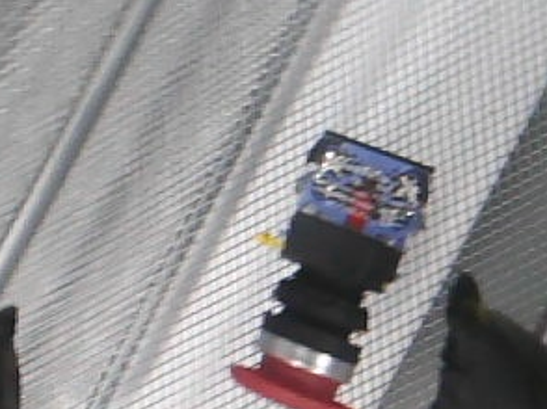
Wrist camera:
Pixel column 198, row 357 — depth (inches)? 14.8 in
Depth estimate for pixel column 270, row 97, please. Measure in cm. 37.1 cm
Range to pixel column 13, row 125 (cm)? 37.7 cm
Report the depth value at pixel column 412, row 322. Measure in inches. 14.3 in
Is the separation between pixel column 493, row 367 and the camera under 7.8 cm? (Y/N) N
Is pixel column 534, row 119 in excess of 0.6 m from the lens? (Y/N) N
